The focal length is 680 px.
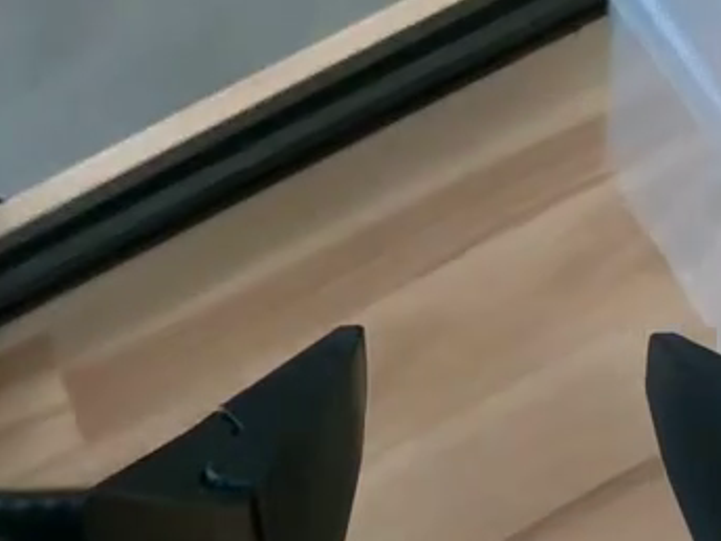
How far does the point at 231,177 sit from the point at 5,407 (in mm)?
113

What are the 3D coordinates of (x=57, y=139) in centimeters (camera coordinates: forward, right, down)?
(117.4, -49.0, -21.6)

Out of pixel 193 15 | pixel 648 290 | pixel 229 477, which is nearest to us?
pixel 229 477

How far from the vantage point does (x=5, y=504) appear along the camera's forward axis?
0.039 m

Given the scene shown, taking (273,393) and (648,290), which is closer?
(273,393)

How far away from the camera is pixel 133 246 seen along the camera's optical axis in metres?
0.261

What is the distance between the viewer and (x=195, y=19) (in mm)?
1170

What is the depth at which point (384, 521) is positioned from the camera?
0.219m

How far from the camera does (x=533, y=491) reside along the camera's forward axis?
210mm

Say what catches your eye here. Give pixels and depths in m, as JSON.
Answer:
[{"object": "dark rail", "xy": [302, 131], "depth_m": 0.251}]

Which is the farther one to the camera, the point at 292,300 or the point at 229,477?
the point at 292,300

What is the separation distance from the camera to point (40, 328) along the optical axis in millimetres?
262

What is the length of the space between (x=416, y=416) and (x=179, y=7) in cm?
112.7

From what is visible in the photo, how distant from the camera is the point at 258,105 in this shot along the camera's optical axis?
247mm

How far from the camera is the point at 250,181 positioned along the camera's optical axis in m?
0.255

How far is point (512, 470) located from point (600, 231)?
0.084 meters

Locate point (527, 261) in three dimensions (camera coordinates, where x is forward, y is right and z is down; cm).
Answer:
(22.7, 5.7, -0.3)
